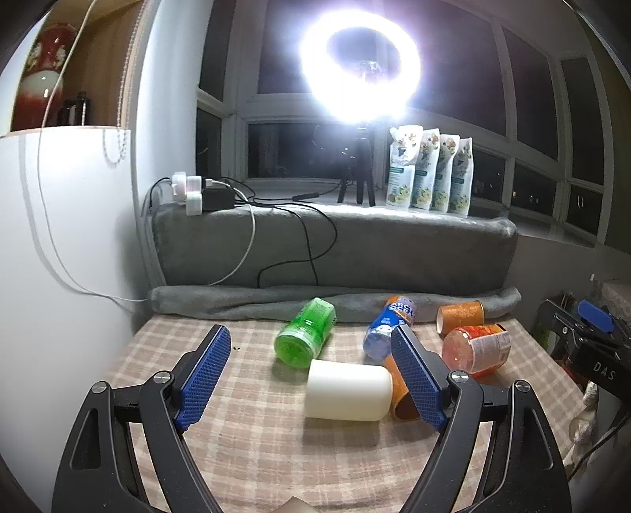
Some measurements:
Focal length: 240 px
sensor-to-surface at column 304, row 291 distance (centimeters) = 46.2
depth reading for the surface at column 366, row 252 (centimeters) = 45.1
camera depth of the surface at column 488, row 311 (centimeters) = 41.9
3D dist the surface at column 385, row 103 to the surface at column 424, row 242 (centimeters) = 30.9
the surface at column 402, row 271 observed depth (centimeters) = 46.6
